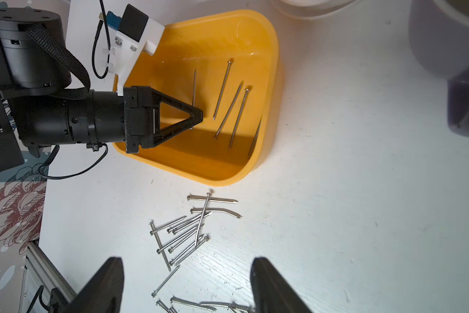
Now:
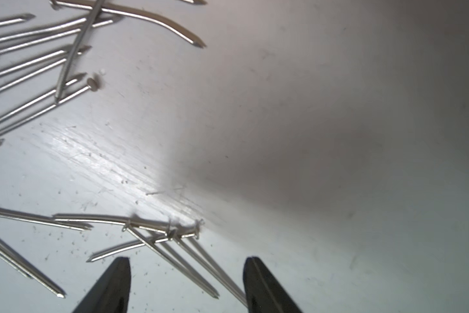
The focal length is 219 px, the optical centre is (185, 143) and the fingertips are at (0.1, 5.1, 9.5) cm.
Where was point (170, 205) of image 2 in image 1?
[247, 295]
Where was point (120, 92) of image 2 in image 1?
[216, 240]
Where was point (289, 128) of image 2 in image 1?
[289, 248]
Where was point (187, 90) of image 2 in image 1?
[240, 235]
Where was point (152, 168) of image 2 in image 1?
[235, 274]
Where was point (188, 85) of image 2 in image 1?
[239, 233]
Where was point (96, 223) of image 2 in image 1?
[217, 306]
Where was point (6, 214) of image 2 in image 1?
[182, 302]
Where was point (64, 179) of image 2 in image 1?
[202, 282]
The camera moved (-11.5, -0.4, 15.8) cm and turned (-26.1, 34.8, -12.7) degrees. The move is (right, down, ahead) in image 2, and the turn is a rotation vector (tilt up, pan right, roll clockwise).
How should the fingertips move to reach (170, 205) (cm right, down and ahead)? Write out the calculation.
Same point in image 1: (247, 295)
Lens distortion: small
With the camera's turn undone = (247, 295) rotated by (26.1, -34.8, 12.7) degrees = (88, 173)
Shift in x = 88 − 170 = -82 px
Pixels from centre = 88 − 185 = -97 px
Depth = (focal length × move right − pixels from centre × move ahead) / shift = (219 × (-11.5) − (-97) × 15.8) / (-82) = (-2518.5 − (-1532.6)) / (-82) = -985.9 / (-82) = 12.0 cm
Right of the camera ≈ -0.9 cm
Down from the camera ≈ 3.2 cm
From the fingertips = (right, down, depth) − fingertips = (-0.9, 3.2, 12.0) − (0.1, 5.1, 9.5) = (-1.0, -1.9, 2.5) cm
Between the fingers? no
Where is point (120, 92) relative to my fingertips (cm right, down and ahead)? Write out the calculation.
Same point in image 1: (216, 240)
Lens distortion: small
With the camera's turn undone = (216, 240) rotated by (26.1, -34.8, 12.7) degrees = (64, 126)
Shift in x = 64 − 120 = -56 px
Pixels from centre = 64 − 185 = -121 px
Depth = (focal length × move right − pixels from centre × move ahead) / shift = (219 × (-11.5) − (-121) × 15.8) / (-56) = (-2518.5 − (-1911.8)) / (-56) = -606.7 / (-56) = 10.8 cm
Right of the camera ≈ -3.3 cm
Down from the camera ≈ -2.4 cm
From the fingertips = (right, down, depth) − fingertips = (-3.3, -2.4, 10.8) − (0.1, 5.1, 9.5) = (-3.4, -7.5, 1.3) cm
Between the fingers? no
